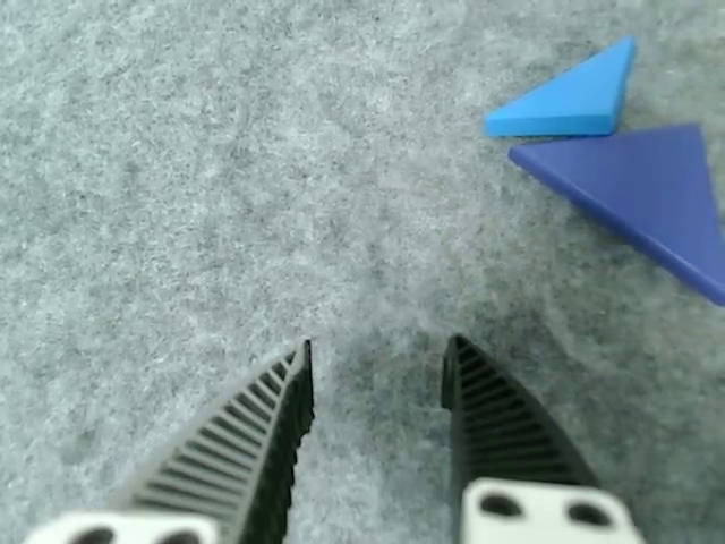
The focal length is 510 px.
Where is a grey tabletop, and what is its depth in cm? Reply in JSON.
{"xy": [171, 169], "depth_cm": 16.5}
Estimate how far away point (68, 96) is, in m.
0.174
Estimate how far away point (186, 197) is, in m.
0.164
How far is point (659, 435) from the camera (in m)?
0.137
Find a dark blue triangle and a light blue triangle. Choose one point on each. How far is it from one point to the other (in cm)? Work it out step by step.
Dark blue triangle: at (646, 186), depth ≈ 13.3 cm
Light blue triangle: at (572, 95), depth ≈ 13.8 cm
Difference in the image plane ≈ 3.0 cm
Depth difference = 13.8 − 13.3 = 0.5 cm
Straight-line distance = √(difference in the image plane² + depth difference²) = √(3.0² + 0.5²) = 3.0 cm
